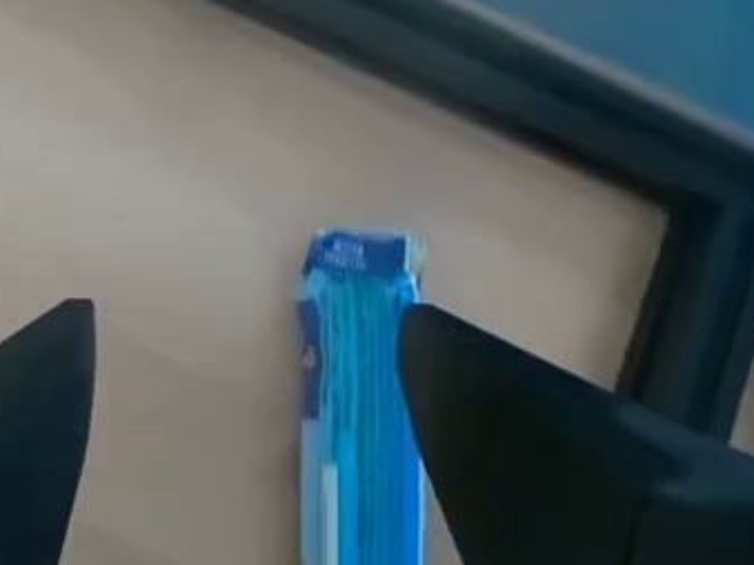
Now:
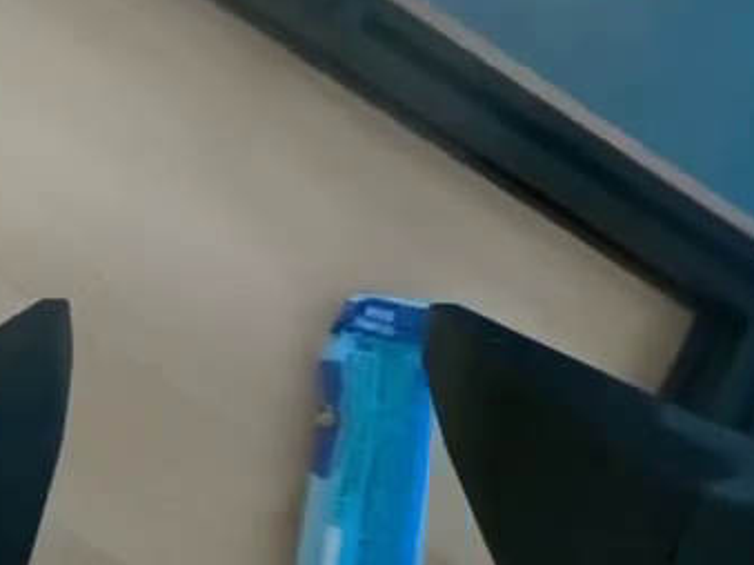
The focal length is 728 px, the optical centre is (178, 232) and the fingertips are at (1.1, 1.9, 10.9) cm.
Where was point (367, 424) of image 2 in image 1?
[349, 359]
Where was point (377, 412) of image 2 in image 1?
[357, 346]
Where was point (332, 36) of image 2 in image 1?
out of view
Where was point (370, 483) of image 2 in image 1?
[360, 420]
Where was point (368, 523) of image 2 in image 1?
[364, 461]
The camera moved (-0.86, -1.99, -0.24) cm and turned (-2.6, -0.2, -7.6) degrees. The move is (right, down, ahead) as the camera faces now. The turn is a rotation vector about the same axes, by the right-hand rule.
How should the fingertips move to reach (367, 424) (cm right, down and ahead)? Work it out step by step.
In image 1: (349, 359)
Lens distortion: small
Without the rotation = (349, 359) rotated by (2.6, 0.2, 7.6) degrees = (334, 347)
Parallax in y = 347 − 424 = -77 px
Pixels from centre = 347 − 232 = 115 px
Depth = (focal length × move down − pixels from centre × move ahead) / parallax = (728 × (-1.99) − 115 × (-0.24)) / (-77) = (-1448.72 − (-27.6)) / (-77) = -1421.12 / (-77) = 18.5 cm
Right of the camera = (x − centre x) × depth / focal length = (367 − 178) × 18.5 / 728 = 4.8 cm
Down from the camera = (y − centre y) × depth / focal length = (424 − 232) × 18.5 / 728 = 4.9 cm
From the fingertips = (right, down, depth) − fingertips = (4.8, 4.9, 18.5) − (1.1, 1.9, 10.9) = (3.7, 3.0, 7.6) cm
Between the fingers? no
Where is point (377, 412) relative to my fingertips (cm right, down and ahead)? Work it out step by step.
In image 1: (357, 346)
Lens distortion: small
Without the rotation = (357, 346) rotated by (2.6, 0.2, 7.6) degrees = (344, 335)
Parallax in y = 335 − 412 = -77 px
Pixels from centre = 335 − 232 = 103 px
Depth = (focal length × move down − pixels from centre × move ahead) / parallax = (728 × (-1.99) − 103 × (-0.24)) / (-77) = (-1448.72 − (-24.72)) / (-77) = -1424 / (-77) = 18.5 cm
Right of the camera = (x − centre x) × depth / focal length = (377 − 178) × 18.5 / 728 = 5.1 cm
Down from the camera = (y − centre y) × depth / focal length = (412 − 232) × 18.5 / 728 = 4.6 cm
From the fingertips = (right, down, depth) − fingertips = (5.1, 4.6, 18.5) − (1.1, 1.9, 10.9) = (4.0, 2.7, 7.6) cm
Between the fingers? no
